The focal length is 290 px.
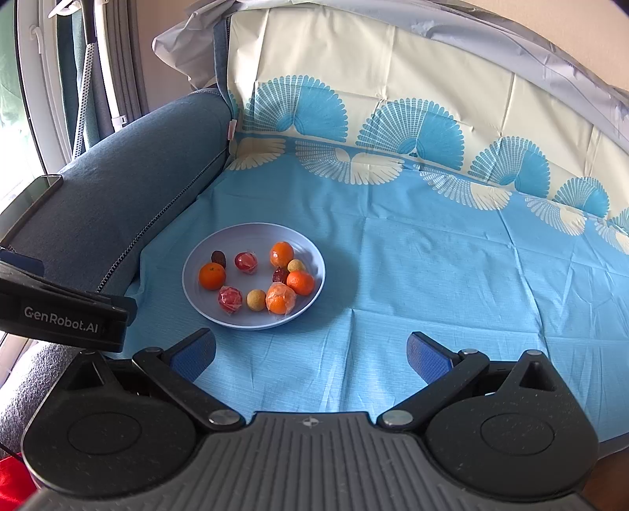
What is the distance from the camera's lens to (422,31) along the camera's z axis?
48.2 cm

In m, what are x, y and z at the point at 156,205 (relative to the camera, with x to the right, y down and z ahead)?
(-0.265, -0.098, 0.445)

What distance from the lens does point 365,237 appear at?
1.640ft

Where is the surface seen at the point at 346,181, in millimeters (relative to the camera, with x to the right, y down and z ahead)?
(75, -179, 627)

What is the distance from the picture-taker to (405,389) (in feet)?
1.007

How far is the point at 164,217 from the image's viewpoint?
47.1cm

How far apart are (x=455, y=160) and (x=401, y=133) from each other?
154 millimetres

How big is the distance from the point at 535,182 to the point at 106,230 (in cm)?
96.5

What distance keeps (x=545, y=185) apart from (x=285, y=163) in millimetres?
724

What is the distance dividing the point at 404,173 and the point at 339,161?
0.159 m

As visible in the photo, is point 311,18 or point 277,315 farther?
point 311,18

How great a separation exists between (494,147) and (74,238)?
87.2 cm

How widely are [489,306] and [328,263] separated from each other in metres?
0.266

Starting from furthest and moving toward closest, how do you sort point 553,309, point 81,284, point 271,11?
point 271,11 > point 553,309 > point 81,284

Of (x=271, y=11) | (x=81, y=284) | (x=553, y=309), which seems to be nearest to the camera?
(x=81, y=284)

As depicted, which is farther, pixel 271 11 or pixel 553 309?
pixel 271 11

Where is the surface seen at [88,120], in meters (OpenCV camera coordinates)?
(-0.682, -0.435, 0.624)

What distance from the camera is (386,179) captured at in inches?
25.18

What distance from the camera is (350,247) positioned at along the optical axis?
0.482 metres

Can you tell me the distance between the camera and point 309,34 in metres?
0.543

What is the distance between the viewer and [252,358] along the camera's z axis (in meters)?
0.328

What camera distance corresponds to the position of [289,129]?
67.9 cm

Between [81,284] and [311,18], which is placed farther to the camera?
[311,18]
